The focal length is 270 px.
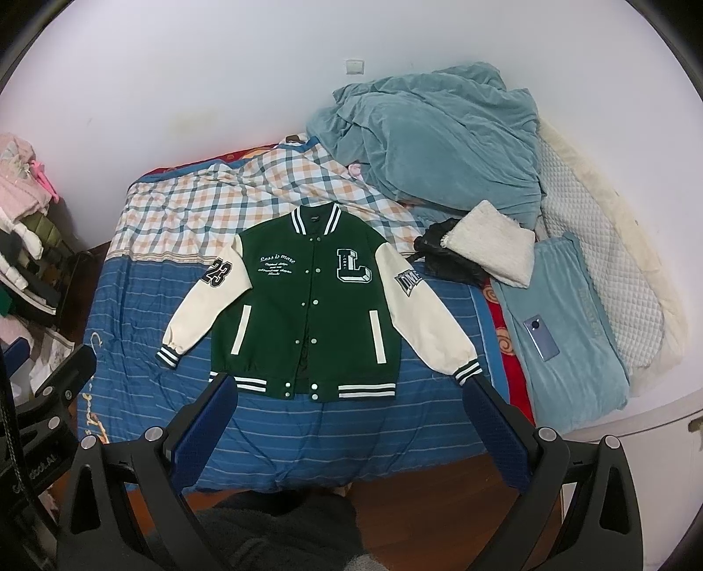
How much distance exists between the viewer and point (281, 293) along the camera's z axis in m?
0.767

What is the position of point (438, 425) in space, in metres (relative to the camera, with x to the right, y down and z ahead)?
(0.224, 0.325, 0.613)

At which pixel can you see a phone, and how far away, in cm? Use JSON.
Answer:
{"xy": [541, 336], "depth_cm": 66.4}

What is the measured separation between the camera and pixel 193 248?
0.849 meters

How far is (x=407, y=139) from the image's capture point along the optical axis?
772mm

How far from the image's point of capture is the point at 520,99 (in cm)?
66.1

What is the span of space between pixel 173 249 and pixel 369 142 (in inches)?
32.29

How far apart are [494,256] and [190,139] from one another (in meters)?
1.444

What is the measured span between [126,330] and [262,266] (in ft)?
1.759

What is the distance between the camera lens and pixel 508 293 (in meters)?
0.771

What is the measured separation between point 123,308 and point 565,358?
1.444 meters

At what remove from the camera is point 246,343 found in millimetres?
685

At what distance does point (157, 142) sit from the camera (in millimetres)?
948

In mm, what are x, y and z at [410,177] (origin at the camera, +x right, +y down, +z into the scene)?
(200, -403, 823)

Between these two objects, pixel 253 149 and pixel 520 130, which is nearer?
pixel 520 130

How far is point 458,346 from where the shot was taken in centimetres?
68.9

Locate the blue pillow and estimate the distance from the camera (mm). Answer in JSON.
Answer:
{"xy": [571, 352], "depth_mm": 597}
